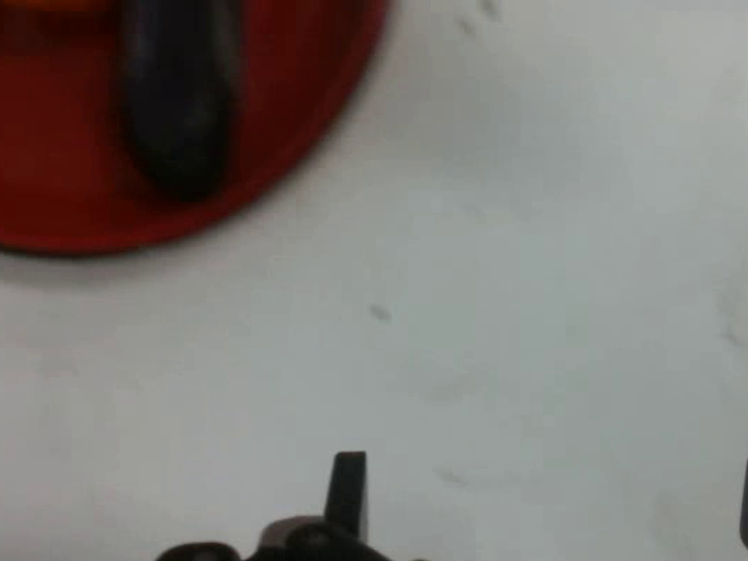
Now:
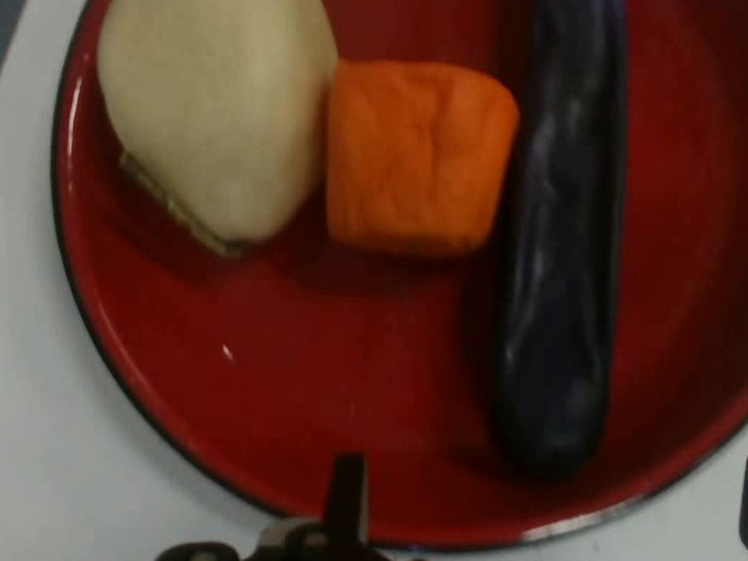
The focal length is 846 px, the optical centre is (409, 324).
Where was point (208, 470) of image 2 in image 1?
out of view
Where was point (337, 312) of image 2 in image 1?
[8, 78]
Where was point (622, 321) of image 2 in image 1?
[256, 74]
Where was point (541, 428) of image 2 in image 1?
[167, 154]
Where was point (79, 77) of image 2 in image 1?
out of view
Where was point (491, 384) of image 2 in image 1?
[127, 122]
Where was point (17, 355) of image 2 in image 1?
out of view
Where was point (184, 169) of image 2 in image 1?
out of view
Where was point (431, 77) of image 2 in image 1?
out of view
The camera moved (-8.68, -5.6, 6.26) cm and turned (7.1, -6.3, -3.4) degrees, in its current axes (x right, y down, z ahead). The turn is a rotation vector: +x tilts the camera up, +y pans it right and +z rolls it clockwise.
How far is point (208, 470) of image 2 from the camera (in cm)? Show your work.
In image 1: out of view, so can't triangulate
Depth by eye ≈ 25.9 cm
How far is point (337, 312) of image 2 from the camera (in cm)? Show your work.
In image 1: (8, 78)
Lens distortion: small
Corrected for the turn = (8, 78) rotated by (-7.1, 6.3, 3.4) degrees = (137, 177)
Disparity in x = 137 − 337 = -200 px
Pixels from centre = 137 − 409 = -272 px
Depth = (focal length × move right − pixels from centre × move ahead) / disparity = (846 × (-8.68) − (-272) × 6.26) / (-200) = (-7343.28 − (-1702.72)) / (-200) = -5640.56 / (-200) = 28.2 cm
